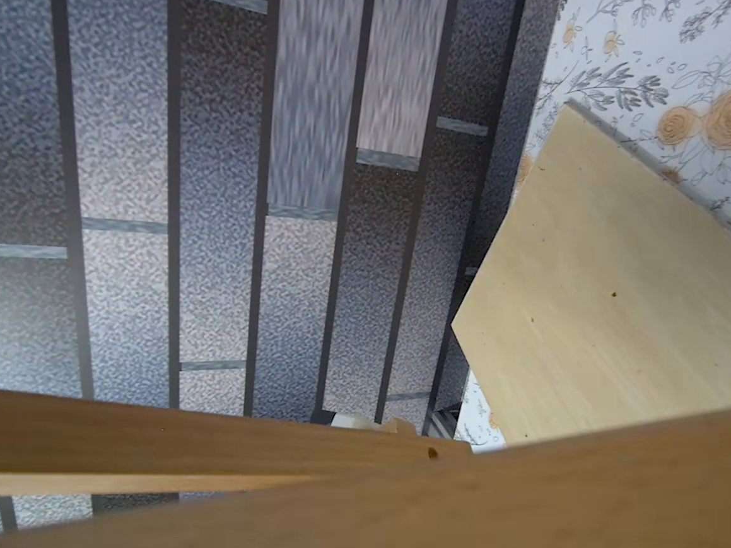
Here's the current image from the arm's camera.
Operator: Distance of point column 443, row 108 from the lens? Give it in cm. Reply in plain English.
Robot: The depth is 49.1 cm.
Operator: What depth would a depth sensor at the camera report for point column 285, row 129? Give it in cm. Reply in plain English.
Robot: Close to 44.3 cm.
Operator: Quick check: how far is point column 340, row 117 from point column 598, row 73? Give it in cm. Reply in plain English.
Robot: roughly 25.1 cm
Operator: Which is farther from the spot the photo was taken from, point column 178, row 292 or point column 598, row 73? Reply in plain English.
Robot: Point column 178, row 292 is more distant.
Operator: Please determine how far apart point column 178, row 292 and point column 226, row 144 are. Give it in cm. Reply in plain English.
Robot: About 15.5 cm.
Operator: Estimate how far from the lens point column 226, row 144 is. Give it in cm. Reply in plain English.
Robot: It's 43.0 cm away.
